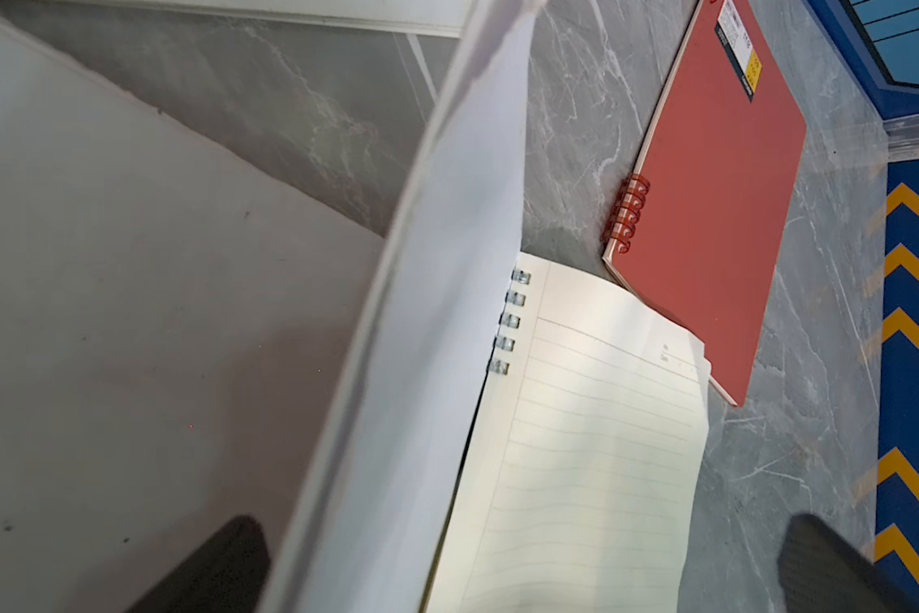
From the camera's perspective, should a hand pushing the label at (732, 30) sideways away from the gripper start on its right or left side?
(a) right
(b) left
(b)
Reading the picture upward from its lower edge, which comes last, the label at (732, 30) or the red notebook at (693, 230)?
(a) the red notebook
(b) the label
(b)
